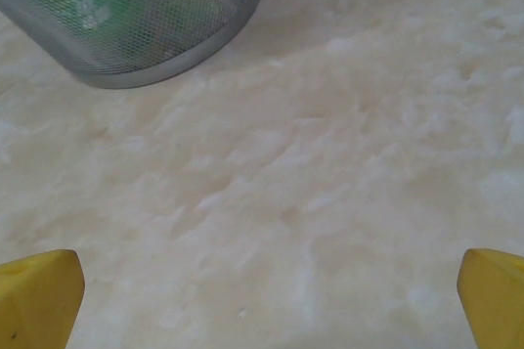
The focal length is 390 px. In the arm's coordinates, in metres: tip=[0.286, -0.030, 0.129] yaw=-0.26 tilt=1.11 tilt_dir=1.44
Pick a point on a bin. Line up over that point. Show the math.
Bin: pixel (142, 13)
Where the gripper would land: (330, 339)
Gap right in the picture: about -0.100 m
Gap up in the picture: about 0.191 m
Picture right, in the arm's axes = (cos(yaw), sin(yaw)) = (cos(-0.26), sin(-0.26)) = (0.966, -0.257)
Picture up, in the arm's axes = (-sin(yaw), cos(yaw)) = (0.257, 0.966)
Move = gap right * picture right + gap up * picture up = -0.100 * (0.966, -0.257) + 0.191 * (0.257, 0.966) = (-0.048, 0.210) m
New position = tip + move = (0.286, -0.030) + (-0.048, 0.210) = (0.238, 0.180) m
Distance to move = sqrt((-0.048)^2 + 0.210^2) = 0.215 m
Lined up to begin with (within 0.02 m)? 0.215 >= 0.02, so no
